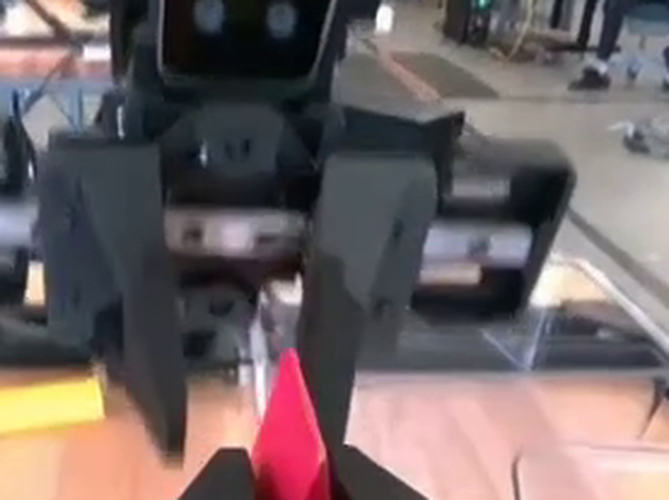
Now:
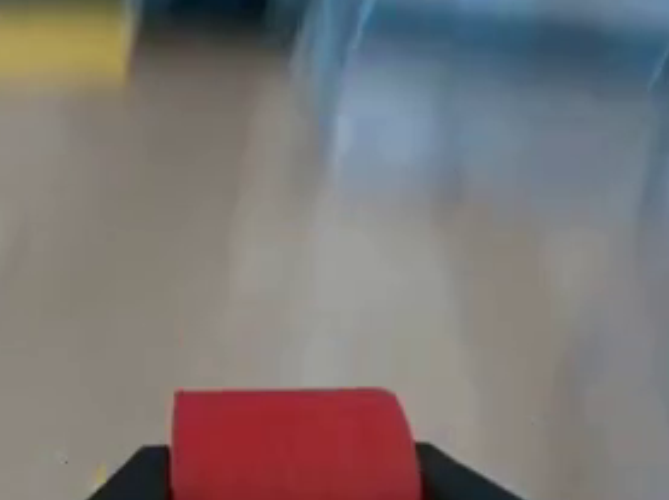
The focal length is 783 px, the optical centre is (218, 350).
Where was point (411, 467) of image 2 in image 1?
on the gripper
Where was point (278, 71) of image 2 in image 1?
[227, 415]
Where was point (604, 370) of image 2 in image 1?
out of view
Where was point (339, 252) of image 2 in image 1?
out of view
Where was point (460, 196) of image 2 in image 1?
out of view
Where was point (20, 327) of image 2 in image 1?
out of view
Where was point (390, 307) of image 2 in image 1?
out of view
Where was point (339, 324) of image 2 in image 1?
out of view
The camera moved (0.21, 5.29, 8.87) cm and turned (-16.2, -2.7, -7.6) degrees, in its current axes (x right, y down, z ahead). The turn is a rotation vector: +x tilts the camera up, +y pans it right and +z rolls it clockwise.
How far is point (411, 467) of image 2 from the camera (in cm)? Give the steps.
Match in image 1: it moves with the camera, so can't triangulate
Estimated depth ≈ 9.4 cm
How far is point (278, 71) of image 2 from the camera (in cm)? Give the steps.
Match in image 1: (227, 415)
Lens distortion: small
Without the rotation = (227, 415) rotated by (16.2, 2.7, 7.6) degrees = (271, 195)
Parallax in y = 195 − 71 = 124 px
Pixels from centre = 195 − 350 = -155 px
Depth = (focal length × move down − pixels from centre × move ahead) / parallax = (783 × 5.29 − (-155) × 8.87) / 124 = (4142.07 − (-1374.85)) / 124 = 5516.92 / 124 = 44.5 cm
